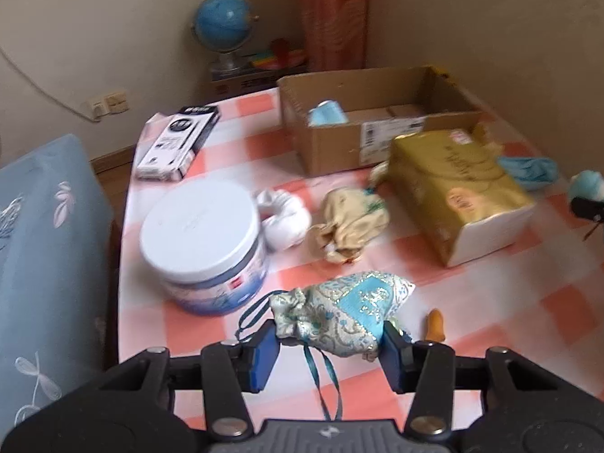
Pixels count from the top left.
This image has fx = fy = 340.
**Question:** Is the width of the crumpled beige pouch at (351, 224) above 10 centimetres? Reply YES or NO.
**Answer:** NO.

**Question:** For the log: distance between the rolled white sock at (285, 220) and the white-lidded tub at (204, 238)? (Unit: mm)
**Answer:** 77

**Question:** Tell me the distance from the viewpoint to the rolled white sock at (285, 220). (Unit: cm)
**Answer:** 29

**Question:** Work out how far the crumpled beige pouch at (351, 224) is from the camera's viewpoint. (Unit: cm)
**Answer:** 30

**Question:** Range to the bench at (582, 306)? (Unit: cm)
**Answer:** 27

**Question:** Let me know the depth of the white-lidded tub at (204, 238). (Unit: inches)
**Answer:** 9

